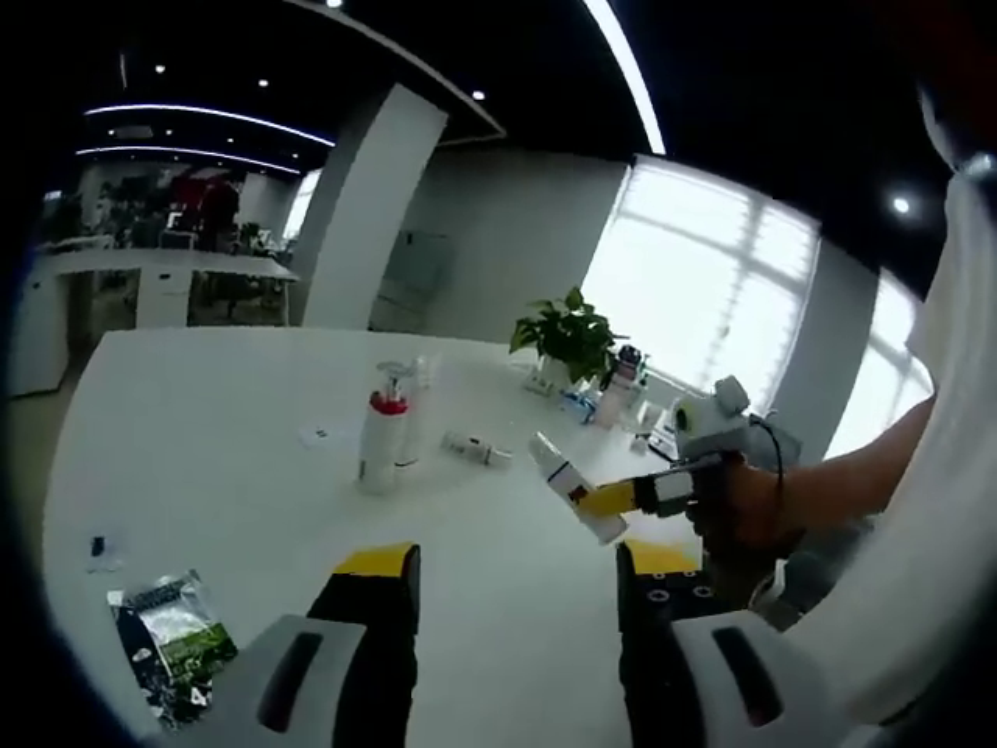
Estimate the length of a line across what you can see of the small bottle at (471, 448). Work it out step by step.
True size ≈ 11.9 cm
Opposite edges: (445, 437), (508, 463)
Size in pixels = √((508 − 445)² + (463 − 437)²) = 68 px
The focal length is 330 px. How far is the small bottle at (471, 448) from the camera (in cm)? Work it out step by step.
Distance from the camera = focal length × true size ÷ size in pixels = 330 × 11.9 ÷ 68 = 57.8 cm
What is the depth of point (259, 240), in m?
3.262
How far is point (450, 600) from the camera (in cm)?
27.7
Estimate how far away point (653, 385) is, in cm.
224.8
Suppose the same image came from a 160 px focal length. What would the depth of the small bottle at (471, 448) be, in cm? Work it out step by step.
Distance from the camera = focal length × true size ÷ size in pixels = 160 × 11.9 ÷ 68 = 28.0 cm
